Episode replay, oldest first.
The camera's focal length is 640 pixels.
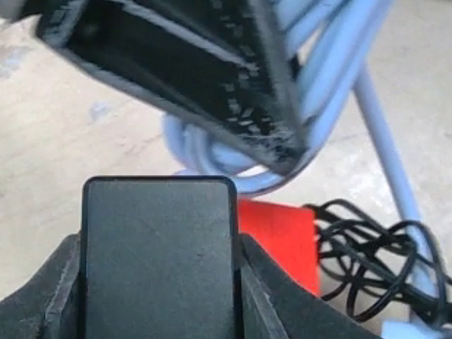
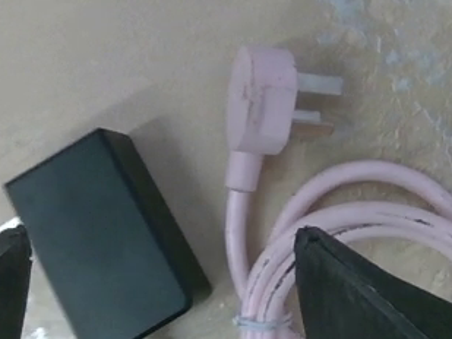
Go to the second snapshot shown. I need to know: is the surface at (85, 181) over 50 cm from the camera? No.
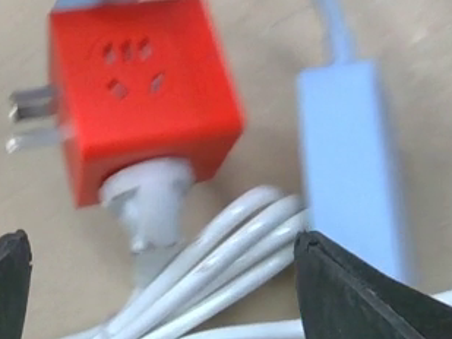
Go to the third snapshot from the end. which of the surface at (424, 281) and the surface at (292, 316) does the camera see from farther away the surface at (424, 281)
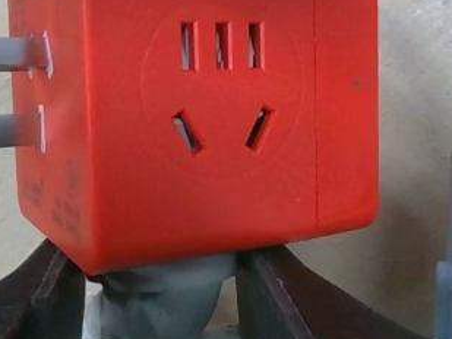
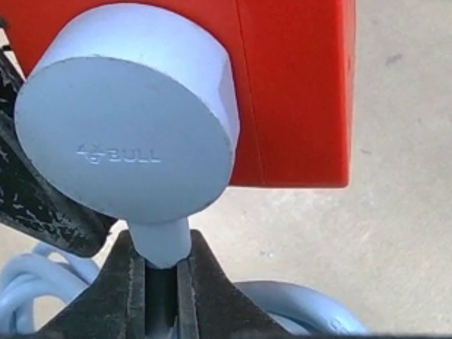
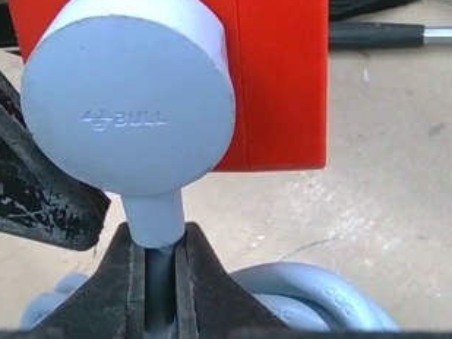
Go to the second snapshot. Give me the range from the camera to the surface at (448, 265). It's roughly 22.2 cm from the lens.
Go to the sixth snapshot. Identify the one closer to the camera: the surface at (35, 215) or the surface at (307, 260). the surface at (35, 215)
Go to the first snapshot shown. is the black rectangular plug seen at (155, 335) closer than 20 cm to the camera Yes.
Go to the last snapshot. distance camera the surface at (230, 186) Somewhere near 35.5 cm.
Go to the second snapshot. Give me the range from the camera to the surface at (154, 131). I'd estimate 24.8 cm.
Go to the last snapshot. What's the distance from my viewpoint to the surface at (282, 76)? Around 10.9 cm.
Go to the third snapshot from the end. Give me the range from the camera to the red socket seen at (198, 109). 10.7 cm.
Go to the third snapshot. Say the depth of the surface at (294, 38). The camera is 31.3 cm from the surface at (294, 38).
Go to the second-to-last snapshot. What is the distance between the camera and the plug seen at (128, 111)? Estimated at 9.5 cm.
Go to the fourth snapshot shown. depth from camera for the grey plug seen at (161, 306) 12.6 cm or so.
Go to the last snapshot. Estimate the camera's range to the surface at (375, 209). 32.9 cm or so.
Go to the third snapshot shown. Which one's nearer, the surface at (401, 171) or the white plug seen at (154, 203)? The white plug seen at (154, 203) is the nearer one.
